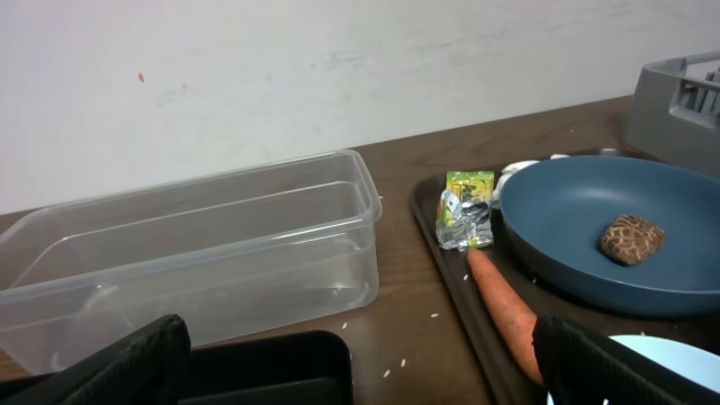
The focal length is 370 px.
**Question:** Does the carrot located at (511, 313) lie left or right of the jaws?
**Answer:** Right!

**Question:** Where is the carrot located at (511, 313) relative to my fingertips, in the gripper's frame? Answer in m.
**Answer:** In the end effector's own frame, reaching the carrot located at (511, 313) takes a move of 0.108 meters to the right, 0.115 meters down and 0.131 meters forward.

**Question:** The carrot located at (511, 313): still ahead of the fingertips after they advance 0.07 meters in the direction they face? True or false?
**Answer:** true

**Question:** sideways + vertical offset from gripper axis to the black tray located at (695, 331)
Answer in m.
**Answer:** It's 0.237 meters to the right and 0.123 meters down.

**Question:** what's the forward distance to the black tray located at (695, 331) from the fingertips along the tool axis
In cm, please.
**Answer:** 12.1 centimeters or so.

